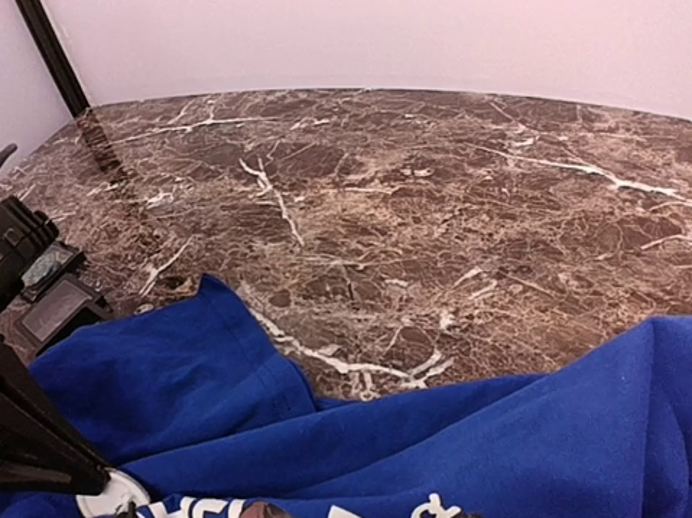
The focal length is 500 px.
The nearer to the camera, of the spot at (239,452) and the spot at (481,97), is the spot at (239,452).
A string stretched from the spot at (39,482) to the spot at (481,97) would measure 52 cm.
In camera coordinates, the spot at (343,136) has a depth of 50 cm.
